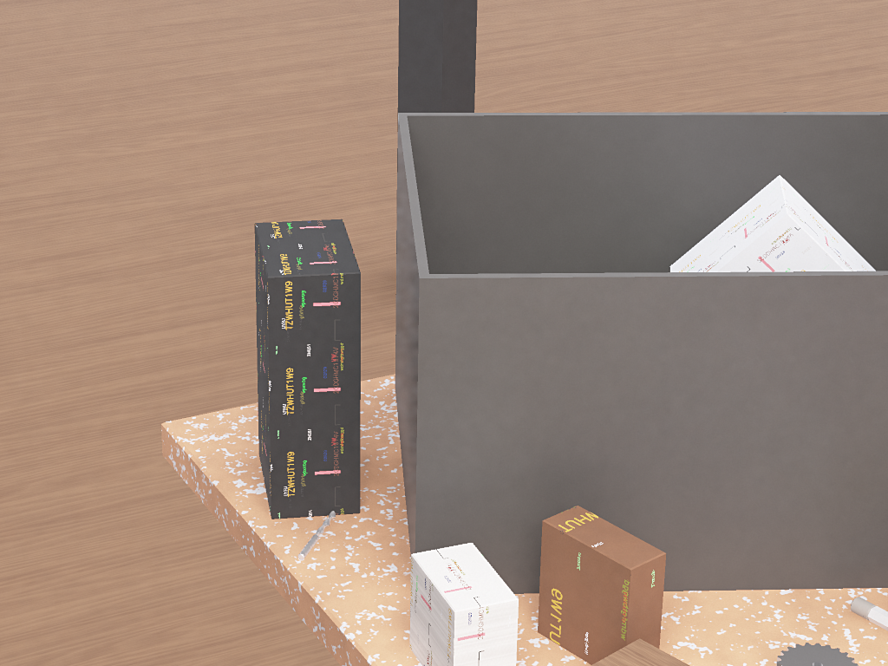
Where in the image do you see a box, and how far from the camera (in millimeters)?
(460, 610), 1241 millimeters

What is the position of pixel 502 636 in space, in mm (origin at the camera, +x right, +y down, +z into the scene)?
(34, 177, 1260)

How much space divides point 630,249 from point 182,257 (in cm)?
220.8

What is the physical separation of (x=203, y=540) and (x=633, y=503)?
5.175 feet

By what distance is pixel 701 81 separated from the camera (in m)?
4.680

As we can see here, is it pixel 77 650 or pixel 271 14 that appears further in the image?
pixel 271 14

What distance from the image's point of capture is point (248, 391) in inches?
128.88

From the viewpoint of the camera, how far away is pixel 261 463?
5.017 feet

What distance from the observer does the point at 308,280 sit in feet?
4.581

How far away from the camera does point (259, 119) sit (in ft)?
14.434

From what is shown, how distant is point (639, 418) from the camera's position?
133.8 centimetres

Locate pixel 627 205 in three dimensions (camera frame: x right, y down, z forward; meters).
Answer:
(0.135, -0.094, 1.595)

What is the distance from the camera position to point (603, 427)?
1.339m

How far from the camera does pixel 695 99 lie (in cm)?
456.7

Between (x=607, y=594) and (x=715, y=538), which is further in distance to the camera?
(x=715, y=538)

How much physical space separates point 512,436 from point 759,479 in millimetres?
159

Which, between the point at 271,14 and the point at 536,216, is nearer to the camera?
the point at 536,216

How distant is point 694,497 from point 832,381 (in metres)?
0.113
